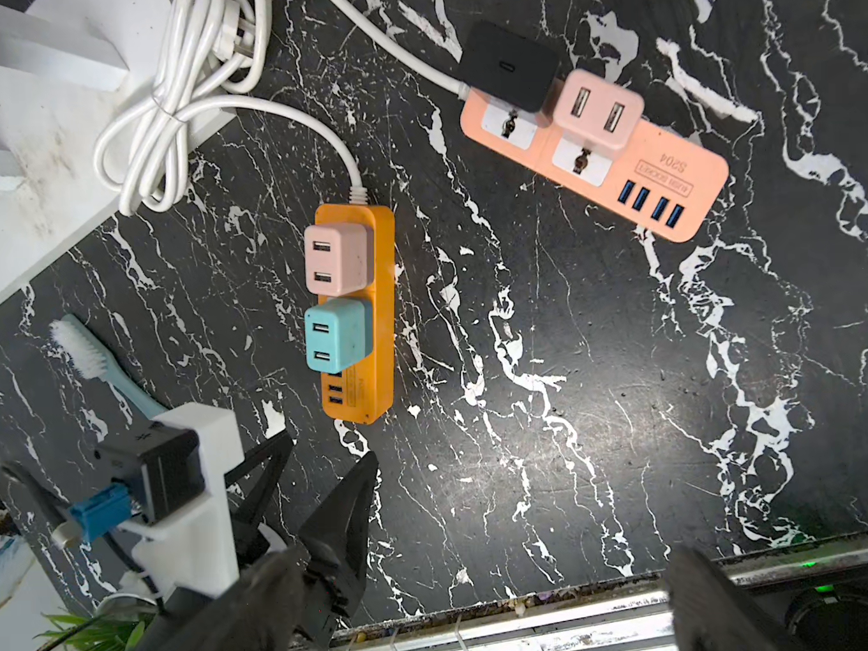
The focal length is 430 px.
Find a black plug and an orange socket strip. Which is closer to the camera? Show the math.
Black plug: at (508, 66), depth ≈ 21.2 cm
Orange socket strip: at (363, 385), depth ≈ 33.4 cm
Depths: 21.2 < 33.4
Closer to the camera: black plug
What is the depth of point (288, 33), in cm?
31.7
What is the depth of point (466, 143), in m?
0.303
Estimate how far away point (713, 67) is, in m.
0.257
